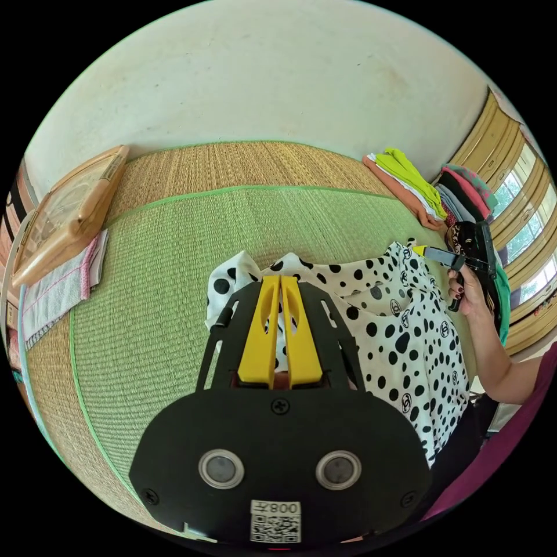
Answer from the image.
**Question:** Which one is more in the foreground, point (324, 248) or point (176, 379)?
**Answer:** point (176, 379)

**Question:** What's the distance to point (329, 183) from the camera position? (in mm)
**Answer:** 350 millimetres

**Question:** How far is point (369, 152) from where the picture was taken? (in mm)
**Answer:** 515 millimetres

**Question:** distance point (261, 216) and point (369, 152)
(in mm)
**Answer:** 686 millimetres

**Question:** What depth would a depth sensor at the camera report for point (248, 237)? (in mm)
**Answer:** 218 millimetres

